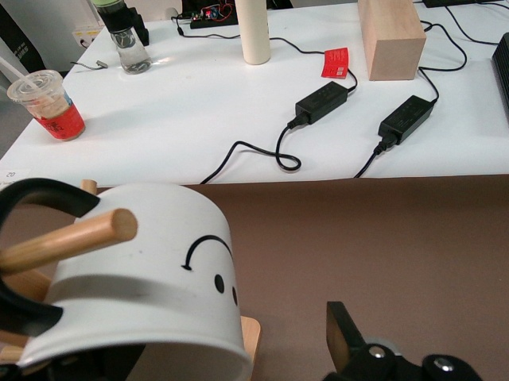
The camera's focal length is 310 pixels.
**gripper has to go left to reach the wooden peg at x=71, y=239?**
yes

